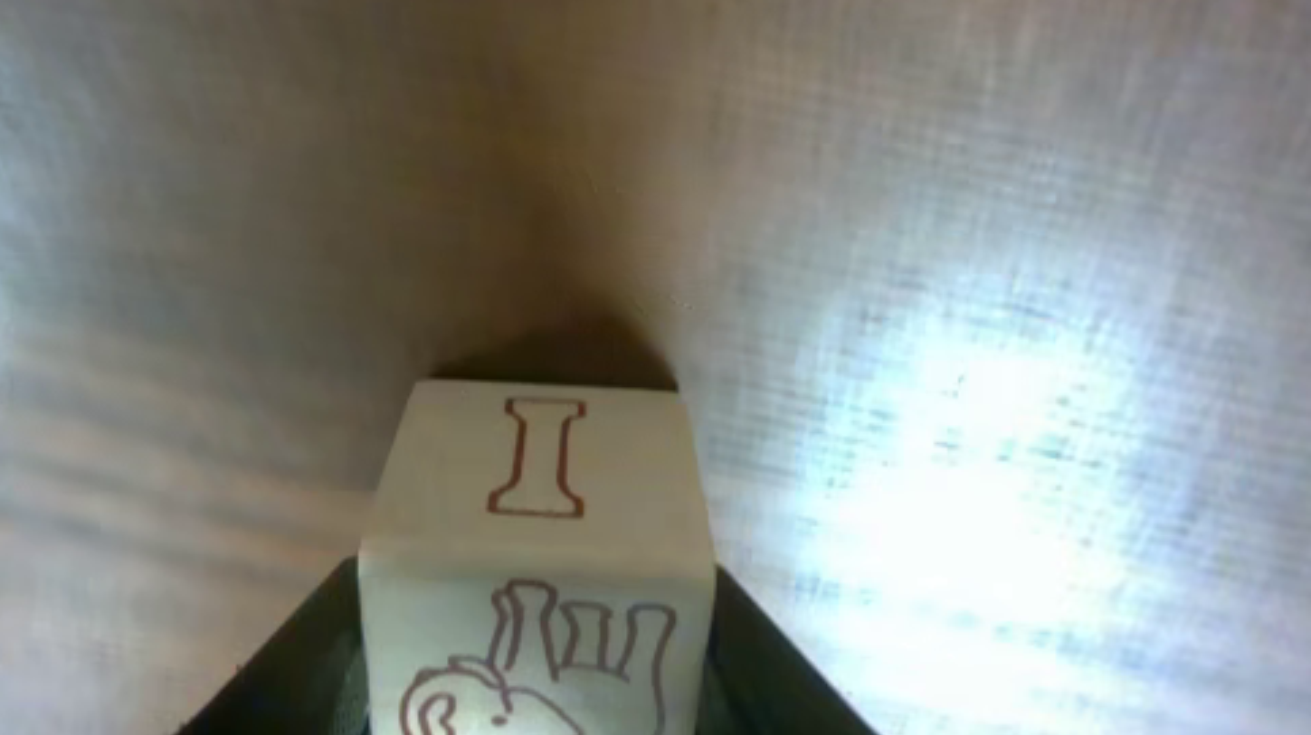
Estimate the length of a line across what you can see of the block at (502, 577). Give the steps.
Real size ≈ 3.1 cm
Edges: (359, 577), (712, 577)
Apparent size = 712 - 359 = 353 px
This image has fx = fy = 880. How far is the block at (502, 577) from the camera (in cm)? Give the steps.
Depth = focal length × real size / apparent size = 880 × 3.1 / 353 = 7.7 cm
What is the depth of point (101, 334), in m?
0.105
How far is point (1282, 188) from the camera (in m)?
0.084
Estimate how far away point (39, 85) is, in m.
0.091
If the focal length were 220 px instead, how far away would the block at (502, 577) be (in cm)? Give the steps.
Depth = focal length × real size / apparent size = 220 × 3.1 / 353 = 1.9 cm
